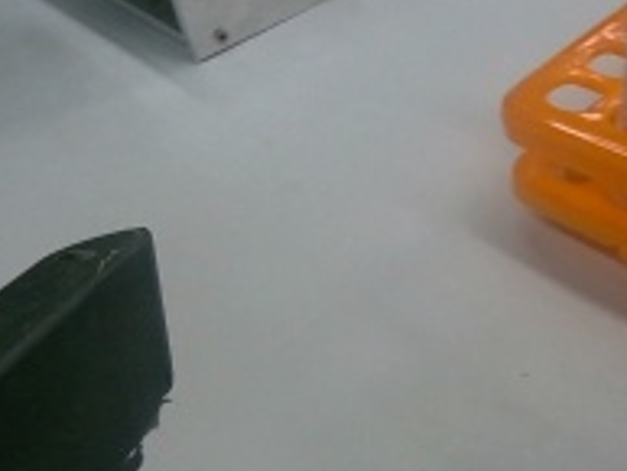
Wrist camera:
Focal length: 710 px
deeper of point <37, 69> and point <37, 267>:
point <37, 69>
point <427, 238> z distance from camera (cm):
24.3
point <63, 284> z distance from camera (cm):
8.2
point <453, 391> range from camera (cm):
19.4
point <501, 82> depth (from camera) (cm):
30.5
